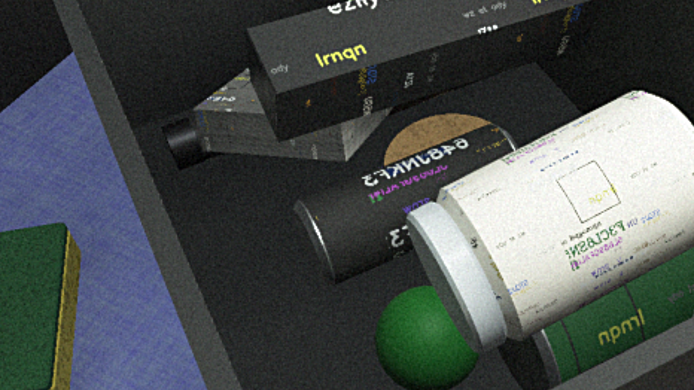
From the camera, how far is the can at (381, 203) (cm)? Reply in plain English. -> The distance between the lens and the can at (381, 203) is 49.6 cm.
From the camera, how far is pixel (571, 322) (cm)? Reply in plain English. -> The distance between the lens and pixel (571, 322) is 41.5 cm.
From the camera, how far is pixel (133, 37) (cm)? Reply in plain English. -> The distance between the lens and pixel (133, 37) is 58.7 cm.
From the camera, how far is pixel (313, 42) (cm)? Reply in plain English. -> The distance between the lens and pixel (313, 42) is 43.6 cm.
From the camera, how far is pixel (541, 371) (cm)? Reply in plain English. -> The distance between the lens and pixel (541, 371) is 42.3 cm.
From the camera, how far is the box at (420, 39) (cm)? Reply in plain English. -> The distance between the lens and the box at (420, 39) is 43.9 cm.
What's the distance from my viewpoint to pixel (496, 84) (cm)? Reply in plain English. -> In this image, the depth of pixel (496, 84) is roughly 62.8 cm.
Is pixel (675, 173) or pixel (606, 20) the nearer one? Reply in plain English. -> Between pixel (675, 173) and pixel (606, 20), the one closer to the camera is pixel (675, 173).
